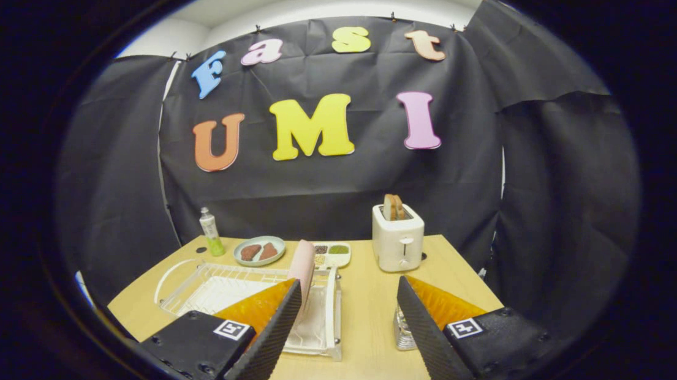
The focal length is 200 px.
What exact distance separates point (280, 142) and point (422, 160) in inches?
24.33

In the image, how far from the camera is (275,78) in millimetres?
768

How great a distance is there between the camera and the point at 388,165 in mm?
786

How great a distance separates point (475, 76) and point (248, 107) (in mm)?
1143

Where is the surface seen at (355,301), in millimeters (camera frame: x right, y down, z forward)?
(36, 300, 391)

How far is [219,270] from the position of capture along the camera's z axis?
0.496 metres

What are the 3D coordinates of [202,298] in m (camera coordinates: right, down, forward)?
(-0.381, 0.324, 0.353)

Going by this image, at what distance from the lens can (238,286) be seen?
432mm

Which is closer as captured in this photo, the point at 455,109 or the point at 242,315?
the point at 242,315

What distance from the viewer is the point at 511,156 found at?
0.621 meters

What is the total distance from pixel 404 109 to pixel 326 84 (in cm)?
36.8

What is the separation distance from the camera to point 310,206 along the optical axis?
838 millimetres

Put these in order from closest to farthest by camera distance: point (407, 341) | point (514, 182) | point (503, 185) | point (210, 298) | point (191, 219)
1. point (407, 341)
2. point (210, 298)
3. point (514, 182)
4. point (503, 185)
5. point (191, 219)

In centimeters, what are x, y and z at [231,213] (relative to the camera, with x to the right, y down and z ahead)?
(-52.6, 12.4, 85.6)

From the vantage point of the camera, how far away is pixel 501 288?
23.30 inches

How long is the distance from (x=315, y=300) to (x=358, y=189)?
1.760 ft

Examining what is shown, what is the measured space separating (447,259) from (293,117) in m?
0.868

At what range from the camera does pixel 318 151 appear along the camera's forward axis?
0.818 metres

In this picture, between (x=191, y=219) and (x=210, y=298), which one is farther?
(x=191, y=219)

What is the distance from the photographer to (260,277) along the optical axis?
49.3cm

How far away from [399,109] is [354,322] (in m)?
0.878

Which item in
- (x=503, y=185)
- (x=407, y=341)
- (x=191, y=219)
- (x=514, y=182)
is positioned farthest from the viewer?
(x=191, y=219)

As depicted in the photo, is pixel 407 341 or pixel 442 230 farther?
pixel 442 230
